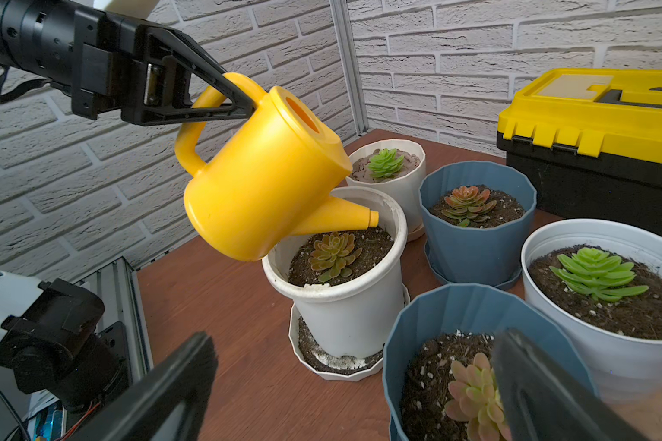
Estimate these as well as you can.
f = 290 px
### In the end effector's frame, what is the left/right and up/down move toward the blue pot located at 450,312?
right by 87 mm and down by 135 mm

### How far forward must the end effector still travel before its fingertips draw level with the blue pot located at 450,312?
130 mm

